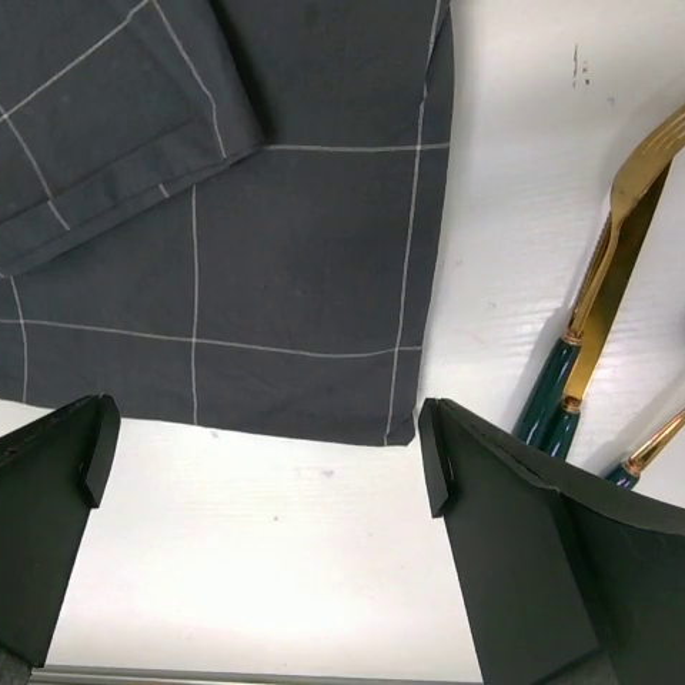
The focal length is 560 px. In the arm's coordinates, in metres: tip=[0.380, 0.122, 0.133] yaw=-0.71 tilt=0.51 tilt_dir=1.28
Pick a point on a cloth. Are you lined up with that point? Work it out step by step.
Cloth: at (52, 229)
Spot straight below the gripper: (331, 289)
Gap right in the image: about -0.129 m
Gap up in the image: about 0.022 m
Image right, in the arm's axes = (cos(yaw), sin(yaw)) = (cos(-0.71), sin(-0.71)) = (0.758, -0.652)
Image up, in the arm's axes = (-sin(yaw), cos(yaw)) = (0.652, 0.758)
Move = gap right * image right + gap up * image up = -0.129 * (0.758, -0.652) + 0.022 * (0.652, 0.758) = (-0.083, 0.101) m
Goal = tip + move = (0.380, 0.122) + (-0.083, 0.101) = (0.297, 0.223) m
Length of the move = sqrt((-0.083)^2 + 0.101^2) = 0.131 m
Lined up (within 0.02 m)? 0.131 >= 0.02, so no
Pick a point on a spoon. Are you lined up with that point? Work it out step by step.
Spoon: at (648, 453)
Spot straight below the gripper: (331, 289)
Gap right in the image: about 0.144 m
Gap up in the image: about -0.069 m
Image right, in the arm's axes = (cos(yaw), sin(yaw)) = (cos(-0.71), sin(-0.71)) = (0.758, -0.652)
Image up, in the arm's axes = (-sin(yaw), cos(yaw)) = (0.652, 0.758)
Move = gap right * image right + gap up * image up = 0.144 * (0.758, -0.652) + (-0.069) * (0.652, 0.758) = (0.064, -0.146) m
Goal = tip + move = (0.380, 0.122) + (0.064, -0.146) = (0.444, -0.024) m
Length of the move = sqrt(0.064^2 + (-0.146)^2) = 0.159 m
Lined up (within 0.02 m)? 0.159 >= 0.02, so no
